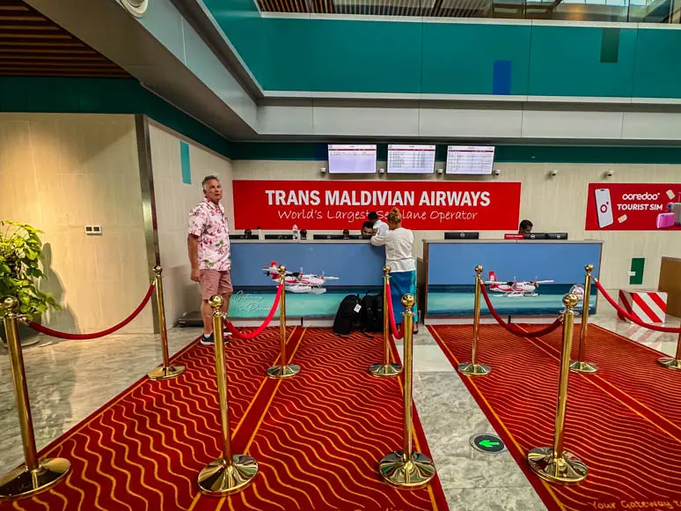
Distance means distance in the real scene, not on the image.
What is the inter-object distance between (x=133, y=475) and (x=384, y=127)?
606 centimetres

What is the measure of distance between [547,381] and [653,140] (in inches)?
230

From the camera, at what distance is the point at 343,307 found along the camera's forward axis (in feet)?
16.7

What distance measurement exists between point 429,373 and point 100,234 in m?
4.16

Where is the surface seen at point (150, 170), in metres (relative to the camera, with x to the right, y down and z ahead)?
(-2.16, -0.96, 4.92)

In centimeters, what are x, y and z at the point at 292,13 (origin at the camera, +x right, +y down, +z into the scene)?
(-71, -379, 668)

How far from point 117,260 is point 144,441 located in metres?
3.00

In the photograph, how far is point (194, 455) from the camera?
248 cm

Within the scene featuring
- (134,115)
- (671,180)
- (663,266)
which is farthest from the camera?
(671,180)

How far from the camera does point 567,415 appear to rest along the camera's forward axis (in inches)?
109

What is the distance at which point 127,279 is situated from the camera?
5075mm

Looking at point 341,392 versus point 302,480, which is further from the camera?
point 341,392

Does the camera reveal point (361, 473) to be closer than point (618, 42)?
Yes

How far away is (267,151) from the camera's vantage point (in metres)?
7.62

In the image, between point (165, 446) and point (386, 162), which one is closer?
point (165, 446)

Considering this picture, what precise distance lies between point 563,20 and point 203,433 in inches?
304

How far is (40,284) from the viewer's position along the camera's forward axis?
5.11 metres

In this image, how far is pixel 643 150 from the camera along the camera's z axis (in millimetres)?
7181

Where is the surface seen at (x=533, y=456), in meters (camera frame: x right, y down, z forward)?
(1.17, 1.22, 2.24)

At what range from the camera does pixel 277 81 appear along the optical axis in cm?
671

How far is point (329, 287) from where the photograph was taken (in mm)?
5383

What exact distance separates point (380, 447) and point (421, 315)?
334cm

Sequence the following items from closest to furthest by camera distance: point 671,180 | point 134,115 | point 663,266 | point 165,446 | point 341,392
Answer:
point 165,446 → point 341,392 → point 134,115 → point 663,266 → point 671,180
